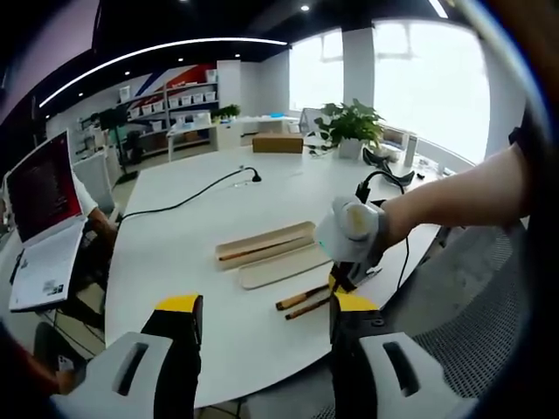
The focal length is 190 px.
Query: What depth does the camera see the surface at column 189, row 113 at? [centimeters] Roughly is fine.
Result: 376 cm.
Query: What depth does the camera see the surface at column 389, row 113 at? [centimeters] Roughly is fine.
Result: 189 cm.
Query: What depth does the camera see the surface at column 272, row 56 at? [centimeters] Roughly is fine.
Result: 352 cm.
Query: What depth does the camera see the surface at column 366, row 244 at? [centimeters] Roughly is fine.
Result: 19 cm.
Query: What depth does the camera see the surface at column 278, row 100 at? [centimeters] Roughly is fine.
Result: 396 cm.
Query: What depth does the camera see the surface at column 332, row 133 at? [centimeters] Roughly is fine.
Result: 88 cm.
